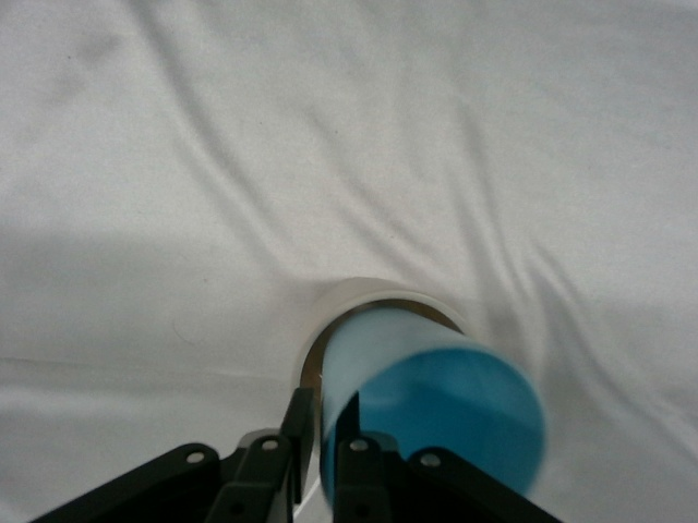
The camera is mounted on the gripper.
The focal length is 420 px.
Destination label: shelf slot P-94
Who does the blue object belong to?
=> The photo can't tell me that.
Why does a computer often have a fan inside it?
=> The fan moves air to keep the parts from overheating.
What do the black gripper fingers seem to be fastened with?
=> They seem to be fastened with small metal screws.
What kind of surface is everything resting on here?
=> Everything rests on a pale, creased sheet of material.
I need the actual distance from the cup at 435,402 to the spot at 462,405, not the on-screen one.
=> About 14 mm.
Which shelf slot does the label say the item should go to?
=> The label says it should go to shelf slot P-94.
